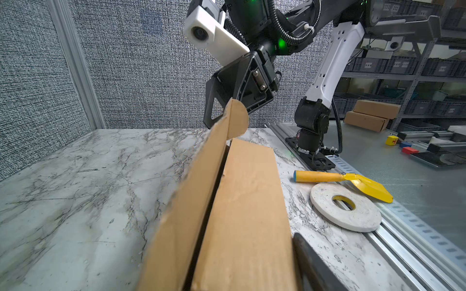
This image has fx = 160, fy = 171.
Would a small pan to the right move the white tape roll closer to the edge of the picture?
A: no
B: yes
A: no
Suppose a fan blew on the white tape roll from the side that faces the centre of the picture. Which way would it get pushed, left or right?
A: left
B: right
B: right
